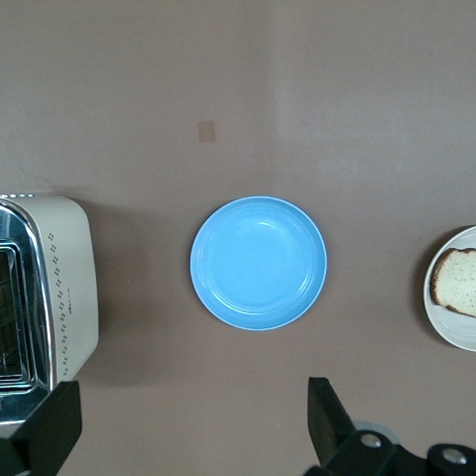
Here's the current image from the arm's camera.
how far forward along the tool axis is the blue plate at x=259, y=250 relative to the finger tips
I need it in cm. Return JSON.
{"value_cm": 41.2}
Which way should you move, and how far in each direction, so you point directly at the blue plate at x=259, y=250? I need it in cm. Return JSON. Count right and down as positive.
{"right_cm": 6.6, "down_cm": -1.4}
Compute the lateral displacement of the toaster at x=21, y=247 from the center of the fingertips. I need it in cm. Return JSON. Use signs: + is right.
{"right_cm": -19.4}
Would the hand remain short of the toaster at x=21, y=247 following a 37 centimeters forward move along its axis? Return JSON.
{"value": false}
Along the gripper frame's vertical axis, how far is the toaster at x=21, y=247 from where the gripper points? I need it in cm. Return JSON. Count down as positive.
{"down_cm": -3.7}
